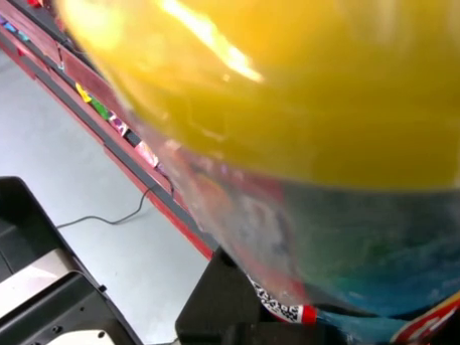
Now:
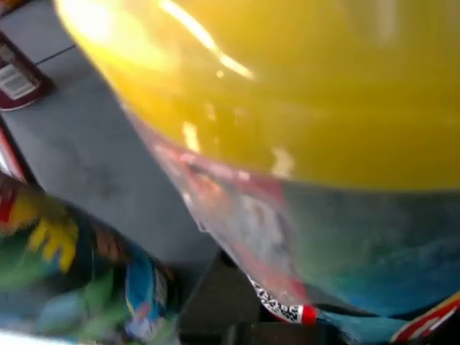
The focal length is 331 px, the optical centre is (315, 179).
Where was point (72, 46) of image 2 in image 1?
hidden
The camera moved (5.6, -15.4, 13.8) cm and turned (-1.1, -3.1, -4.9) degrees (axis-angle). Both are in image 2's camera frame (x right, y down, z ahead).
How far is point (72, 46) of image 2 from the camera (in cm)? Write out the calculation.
Same point in image 1: hidden, so can't triangulate
Depth by eye ≈ 44.4 cm
